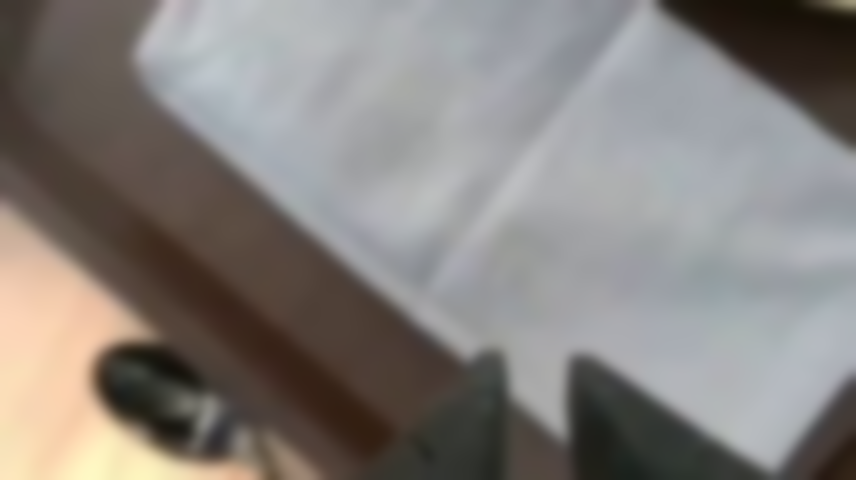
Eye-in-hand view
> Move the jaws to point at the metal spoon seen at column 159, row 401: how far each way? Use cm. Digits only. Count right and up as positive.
-11.3, -5.1
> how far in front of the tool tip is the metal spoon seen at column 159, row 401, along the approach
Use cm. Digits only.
8.1
